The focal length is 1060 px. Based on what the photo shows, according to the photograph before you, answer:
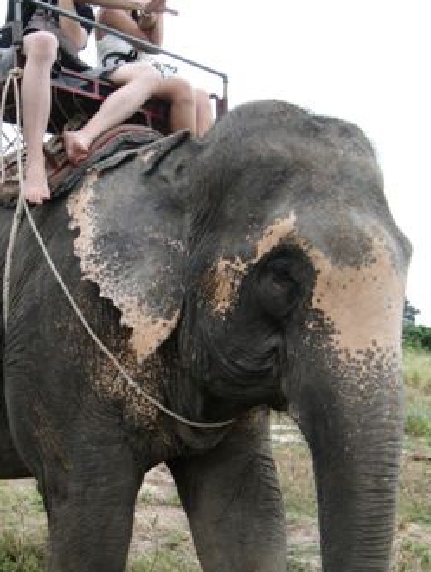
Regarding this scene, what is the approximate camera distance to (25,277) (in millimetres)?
3824

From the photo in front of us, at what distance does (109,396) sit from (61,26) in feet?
5.45

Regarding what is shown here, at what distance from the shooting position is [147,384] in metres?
3.38

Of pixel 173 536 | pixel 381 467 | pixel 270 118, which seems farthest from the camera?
pixel 173 536

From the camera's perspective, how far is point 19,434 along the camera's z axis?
371 cm

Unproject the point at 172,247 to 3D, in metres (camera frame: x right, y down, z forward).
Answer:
(-0.14, -0.12, 3.36)

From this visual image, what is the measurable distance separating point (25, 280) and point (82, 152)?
505 millimetres

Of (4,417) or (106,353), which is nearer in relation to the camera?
(106,353)

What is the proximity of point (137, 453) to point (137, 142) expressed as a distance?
46.9 inches

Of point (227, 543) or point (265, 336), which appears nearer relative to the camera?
point (265, 336)

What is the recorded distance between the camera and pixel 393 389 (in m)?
2.76

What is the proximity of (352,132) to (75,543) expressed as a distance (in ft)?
5.17

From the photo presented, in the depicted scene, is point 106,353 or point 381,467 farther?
point 106,353

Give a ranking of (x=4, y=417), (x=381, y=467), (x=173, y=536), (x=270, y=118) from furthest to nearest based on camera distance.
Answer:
(x=173, y=536)
(x=4, y=417)
(x=270, y=118)
(x=381, y=467)

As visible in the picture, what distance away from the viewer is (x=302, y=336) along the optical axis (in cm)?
287

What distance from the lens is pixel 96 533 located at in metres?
3.39

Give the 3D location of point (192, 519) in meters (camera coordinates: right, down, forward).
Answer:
(-0.08, 0.84, 3.76)

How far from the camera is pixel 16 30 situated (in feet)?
12.9

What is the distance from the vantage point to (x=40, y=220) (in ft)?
12.7

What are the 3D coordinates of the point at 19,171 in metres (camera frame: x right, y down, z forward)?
(-0.70, -0.41, 3.83)

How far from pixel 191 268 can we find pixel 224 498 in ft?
3.00

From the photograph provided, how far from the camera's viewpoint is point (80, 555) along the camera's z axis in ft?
11.2

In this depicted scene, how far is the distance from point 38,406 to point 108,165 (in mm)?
869
